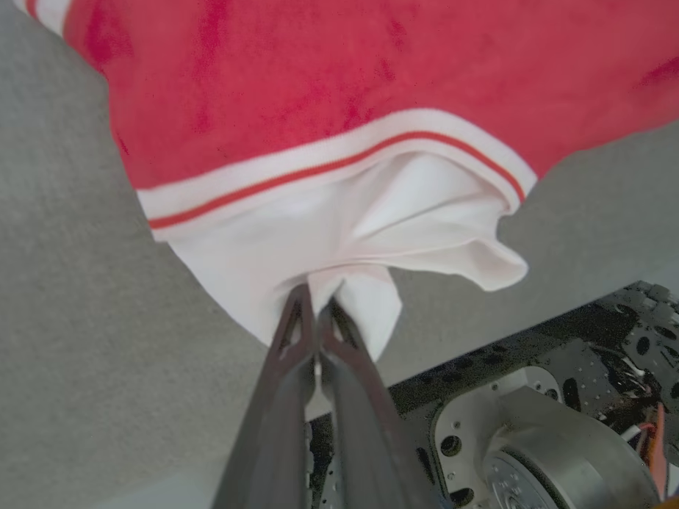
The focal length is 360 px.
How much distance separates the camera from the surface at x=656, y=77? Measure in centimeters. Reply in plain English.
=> The surface at x=656, y=77 appears at a camera distance of 16.8 cm.
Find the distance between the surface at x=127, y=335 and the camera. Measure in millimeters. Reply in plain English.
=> From the viewpoint of this photo, the surface at x=127, y=335 is 152 mm away.
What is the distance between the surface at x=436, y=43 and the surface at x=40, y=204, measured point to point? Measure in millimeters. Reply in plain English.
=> Straight-line distance, the surface at x=436, y=43 to the surface at x=40, y=204: 170 mm.
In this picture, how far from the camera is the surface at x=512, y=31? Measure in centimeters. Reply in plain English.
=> Seen from the camera, the surface at x=512, y=31 lies at a depth of 15.0 cm.
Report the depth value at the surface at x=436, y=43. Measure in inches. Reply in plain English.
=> The surface at x=436, y=43 has a depth from the camera of 5.7 in.
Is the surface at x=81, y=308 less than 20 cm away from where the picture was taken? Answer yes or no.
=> yes
